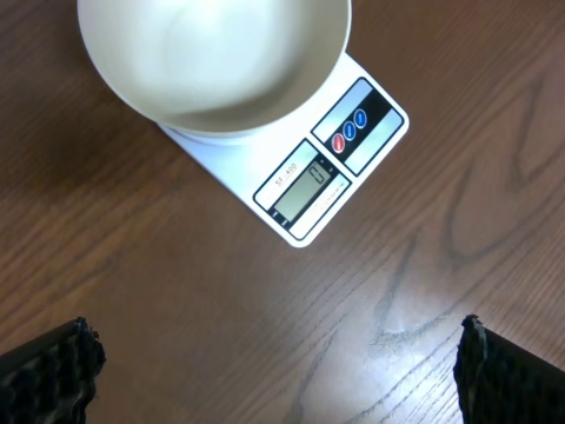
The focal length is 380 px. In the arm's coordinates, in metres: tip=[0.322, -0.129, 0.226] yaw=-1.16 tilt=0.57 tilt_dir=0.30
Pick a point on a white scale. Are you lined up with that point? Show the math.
White scale: pixel (296, 166)
Going straight down, the gripper lands at: (259, 280)
Gap right in the picture ≈ 0.029 m
Gap up in the picture ≈ 0.093 m
Picture right, in the arm's axes = (cos(yaw), sin(yaw)) = (cos(-1.16), sin(-1.16)) = (0.399, -0.917)
Picture up, in the arm's axes = (-sin(yaw), cos(yaw)) = (0.917, 0.399)
Move = gap right · picture right + gap up · picture up = 0.029 · (0.399, -0.917) + 0.093 · (0.917, 0.399) = (0.097, 0.011) m
Goal = tip + move = (0.322, -0.129) + (0.097, 0.011) = (0.419, -0.118) m
Distance to move = √(0.097² + 0.011²) = 0.098 m
Lined up (within 0.02 m)? 0.098 ≥ 0.02, so no
